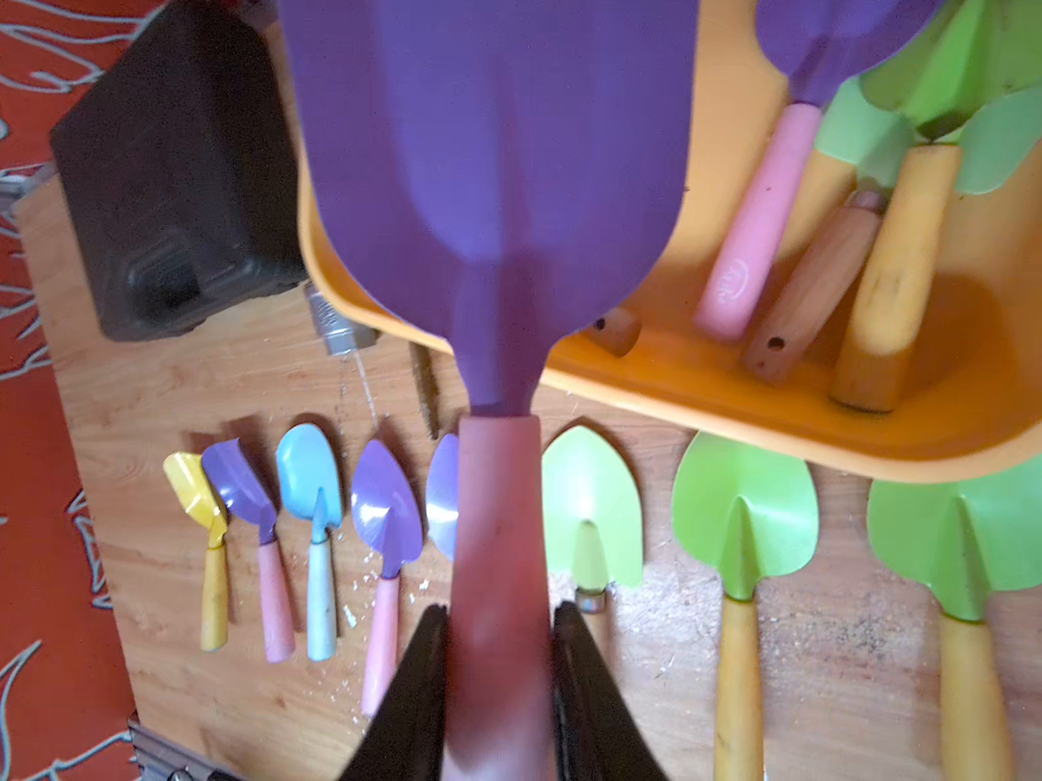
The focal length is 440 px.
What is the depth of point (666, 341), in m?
0.25
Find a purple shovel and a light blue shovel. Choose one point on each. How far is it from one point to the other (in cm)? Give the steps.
Purple shovel: pixel (223, 461), depth ≈ 42.4 cm
Light blue shovel: pixel (307, 458), depth ≈ 39.4 cm
Difference across the image ≈ 9.4 cm
Depth difference = 42.4 - 39.4 = 3.0 cm
Straight-line distance = sqrt(difference across the image^2 + depth difference^2) = sqrt(9.4^2 + 3.0^2) = 9.9 cm
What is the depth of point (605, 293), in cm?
10.4
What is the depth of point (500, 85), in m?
0.09
